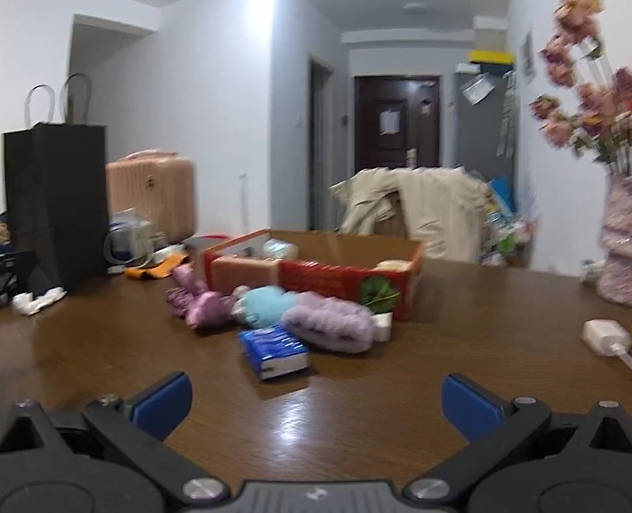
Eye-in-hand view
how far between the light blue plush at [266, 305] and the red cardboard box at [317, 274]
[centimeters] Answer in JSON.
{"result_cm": 9.4}

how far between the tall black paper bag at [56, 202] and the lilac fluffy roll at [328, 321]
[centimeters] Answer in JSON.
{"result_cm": 55.3}

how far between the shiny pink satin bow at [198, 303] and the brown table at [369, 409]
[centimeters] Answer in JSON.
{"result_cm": 26.0}

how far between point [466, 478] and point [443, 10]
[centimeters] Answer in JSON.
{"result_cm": 444.2}

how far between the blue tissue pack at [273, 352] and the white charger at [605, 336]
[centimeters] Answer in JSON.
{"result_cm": 40.5}

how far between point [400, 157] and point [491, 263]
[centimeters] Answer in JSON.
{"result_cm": 308.1}

